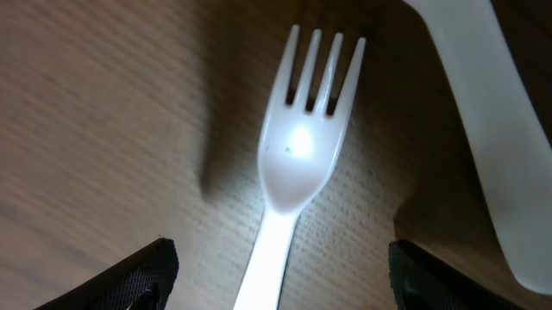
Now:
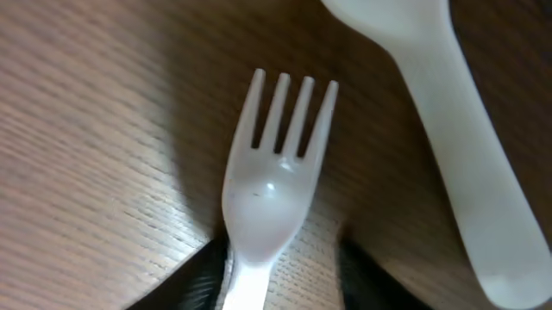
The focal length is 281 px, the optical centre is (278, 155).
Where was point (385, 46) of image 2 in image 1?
[414, 6]
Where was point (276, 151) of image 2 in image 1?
[308, 108]
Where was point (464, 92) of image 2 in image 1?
[496, 52]
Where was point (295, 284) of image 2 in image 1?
[319, 242]
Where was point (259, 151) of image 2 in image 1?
[292, 108]
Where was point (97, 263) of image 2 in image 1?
[150, 205]
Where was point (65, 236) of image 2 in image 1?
[127, 177]
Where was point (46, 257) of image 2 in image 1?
[112, 195]
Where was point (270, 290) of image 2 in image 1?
[295, 245]
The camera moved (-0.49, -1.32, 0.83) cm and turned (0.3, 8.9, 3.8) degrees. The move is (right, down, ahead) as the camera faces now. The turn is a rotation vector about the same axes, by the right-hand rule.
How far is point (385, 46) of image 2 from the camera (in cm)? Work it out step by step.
In image 1: (414, 6)
Lens distortion: small
Without the rotation = (414, 6) rotated by (-0.3, -8.9, -3.8) degrees = (354, 9)
Parallax in y = 9 - 46 = -37 px
Pixels from centre = 9 - 155 = -146 px
Depth = (focal length * move down - pixels from centre * move ahead) / parallax = (281 * (-1.32) - (-146) * 0.83) / (-37) = (-370.92 - (-121.18)) / (-37) = -249.74 / (-37) = 6.7 cm
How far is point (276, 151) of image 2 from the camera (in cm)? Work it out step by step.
In image 1: (308, 108)
Lens distortion: small
Without the rotation = (308, 108) rotated by (-0.3, -8.9, -3.8) degrees = (261, 109)
Parallax in y = 109 - 151 = -42 px
Pixels from centre = 109 - 155 = -46 px
Depth = (focal length * move down - pixels from centre * move ahead) / parallax = (281 * (-1.32) - (-46) * 0.83) / (-42) = (-370.92 - (-38.18)) / (-42) = -332.74 / (-42) = 7.9 cm
